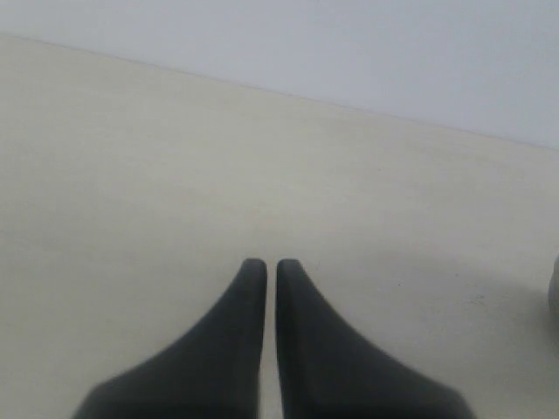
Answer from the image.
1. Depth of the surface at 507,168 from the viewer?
About 61.2 cm.
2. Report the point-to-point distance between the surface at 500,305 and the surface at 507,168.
About 28.4 cm.
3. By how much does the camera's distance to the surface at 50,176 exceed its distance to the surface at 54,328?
About 12.4 cm.
